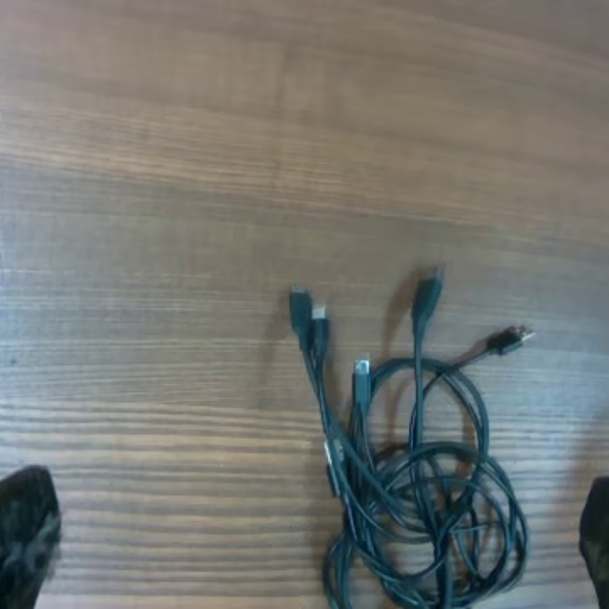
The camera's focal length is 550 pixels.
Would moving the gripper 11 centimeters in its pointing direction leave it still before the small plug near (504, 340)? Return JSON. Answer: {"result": true}
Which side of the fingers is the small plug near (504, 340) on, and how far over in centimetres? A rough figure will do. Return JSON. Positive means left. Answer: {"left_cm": -11}
